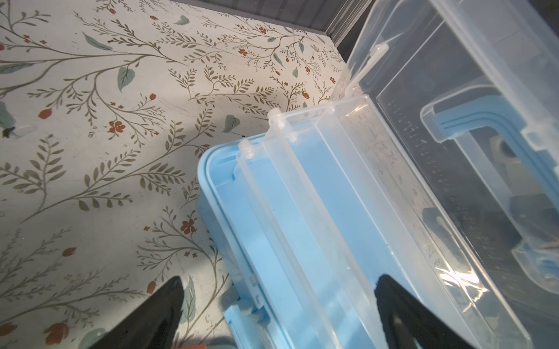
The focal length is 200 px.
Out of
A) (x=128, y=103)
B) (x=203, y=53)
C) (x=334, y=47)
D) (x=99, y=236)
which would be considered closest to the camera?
(x=99, y=236)

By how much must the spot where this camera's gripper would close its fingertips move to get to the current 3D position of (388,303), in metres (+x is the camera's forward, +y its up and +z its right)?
(-0.010, -0.001, 0.047)

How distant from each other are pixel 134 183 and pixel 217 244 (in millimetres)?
92

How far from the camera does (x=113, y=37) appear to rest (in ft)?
0.733

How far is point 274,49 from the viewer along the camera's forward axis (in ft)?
1.222

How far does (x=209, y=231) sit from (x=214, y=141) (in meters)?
0.099

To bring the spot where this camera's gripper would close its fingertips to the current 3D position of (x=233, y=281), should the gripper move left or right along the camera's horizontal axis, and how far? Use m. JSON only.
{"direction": "left", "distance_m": 0.042}

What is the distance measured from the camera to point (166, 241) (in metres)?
0.175

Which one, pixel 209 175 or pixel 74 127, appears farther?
pixel 74 127

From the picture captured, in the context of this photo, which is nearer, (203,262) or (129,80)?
(203,262)

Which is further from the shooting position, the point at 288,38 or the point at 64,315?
the point at 288,38

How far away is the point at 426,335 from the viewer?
6.4 cm

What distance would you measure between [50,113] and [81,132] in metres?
0.026

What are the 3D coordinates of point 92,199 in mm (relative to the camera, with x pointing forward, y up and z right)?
(161, -19, -154)

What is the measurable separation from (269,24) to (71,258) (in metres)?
0.448

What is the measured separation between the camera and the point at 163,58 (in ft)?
0.803

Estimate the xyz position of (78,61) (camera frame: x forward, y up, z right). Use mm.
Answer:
(195, 105, -201)

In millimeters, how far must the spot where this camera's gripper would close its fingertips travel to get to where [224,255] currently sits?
108

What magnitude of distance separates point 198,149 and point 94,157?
88 mm

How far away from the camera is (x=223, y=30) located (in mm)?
321

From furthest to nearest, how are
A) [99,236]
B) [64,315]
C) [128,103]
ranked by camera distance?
[128,103] → [99,236] → [64,315]

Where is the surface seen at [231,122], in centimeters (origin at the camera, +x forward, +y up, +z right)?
(25.9, 6.5, -6.4)

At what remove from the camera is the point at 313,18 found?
0.504m

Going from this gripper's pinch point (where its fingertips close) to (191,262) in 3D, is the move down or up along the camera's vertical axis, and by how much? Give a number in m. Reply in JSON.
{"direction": "down", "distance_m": 0.023}

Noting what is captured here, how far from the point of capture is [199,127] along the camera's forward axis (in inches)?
9.20

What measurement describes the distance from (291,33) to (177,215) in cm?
42.3

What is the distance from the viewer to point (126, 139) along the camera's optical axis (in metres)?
0.190
